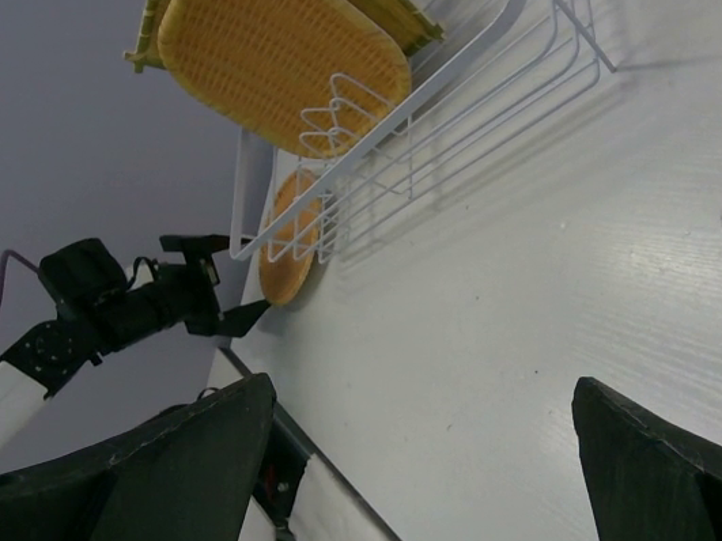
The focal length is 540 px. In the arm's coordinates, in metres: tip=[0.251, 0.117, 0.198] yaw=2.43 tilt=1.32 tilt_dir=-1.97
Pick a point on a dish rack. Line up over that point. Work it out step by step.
Dish rack: at (516, 57)
Spot straight below the gripper: (721, 427)
Error right in the picture ≈ -0.107 m
Error up in the picture ≈ 0.293 m
Picture right, in the arm's axes = (cos(yaw), sin(yaw)) = (cos(2.43), sin(2.43)) = (-0.757, 0.653)
Picture up, in the arm's axes = (-sin(yaw), cos(yaw)) = (-0.653, -0.757)
Move = error right × picture right + error up × picture up = -0.107 × (-0.757, 0.653) + 0.293 × (-0.653, -0.757) = (-0.110, -0.292) m
New position = tip + move = (0.251, 0.117) + (-0.110, -0.292) = (0.141, -0.175) m
Length of the move = √((-0.110)² + (-0.292)²) = 0.312 m
Lined up before moving (within 0.02 m)? 0.312 ≥ 0.02, so no
